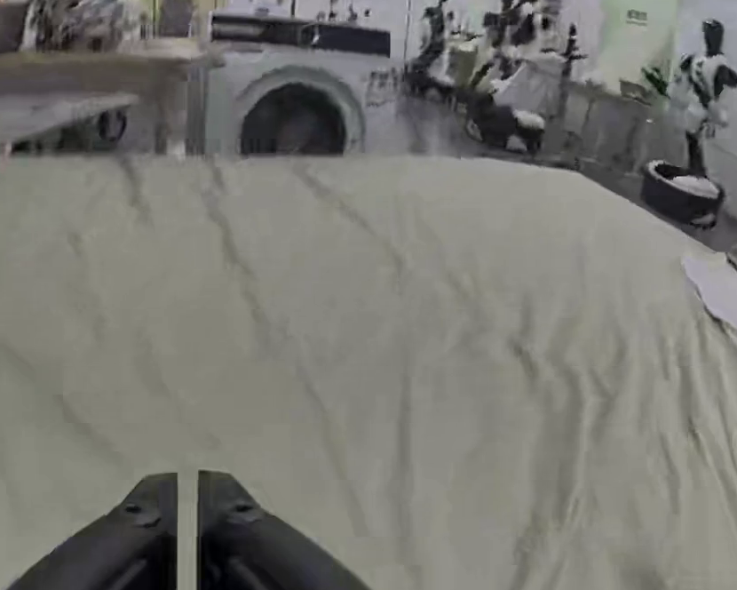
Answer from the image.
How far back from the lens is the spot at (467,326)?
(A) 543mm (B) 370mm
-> (A)
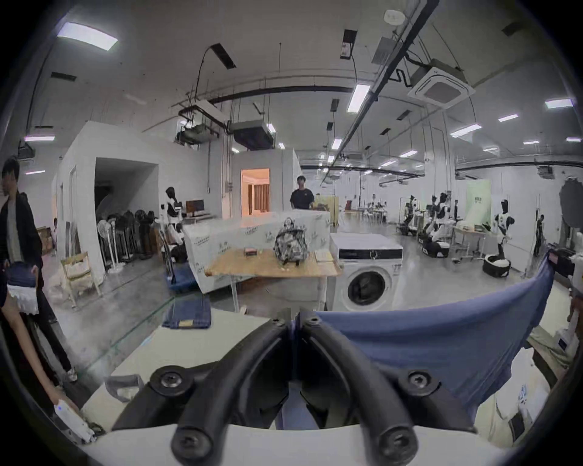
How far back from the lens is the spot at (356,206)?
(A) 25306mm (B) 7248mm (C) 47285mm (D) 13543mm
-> (B)
